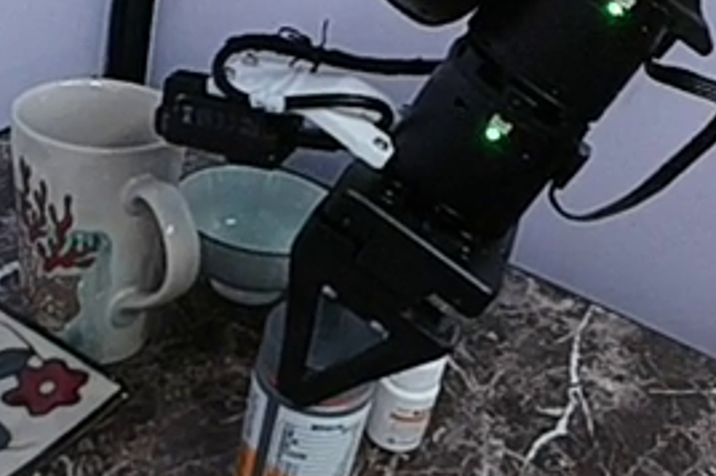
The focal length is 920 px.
the white bottle seen at (402,410) ↔ the mug seen at (105,220) distance:
7.1 in
the mug seen at (105,220) major axis length:
6.2 in
the mug seen at (105,220) observed depth:
17.6 in
